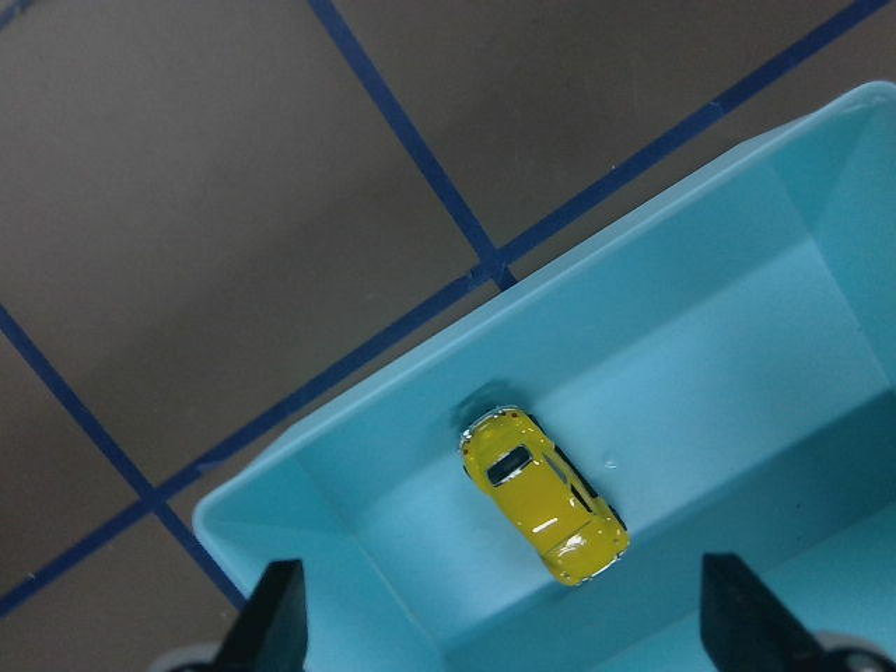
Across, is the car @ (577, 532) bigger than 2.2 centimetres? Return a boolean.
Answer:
true
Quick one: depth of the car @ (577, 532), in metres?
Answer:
It's roughly 0.340 metres from the lens.
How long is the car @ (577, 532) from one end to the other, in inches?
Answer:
4.3 inches.
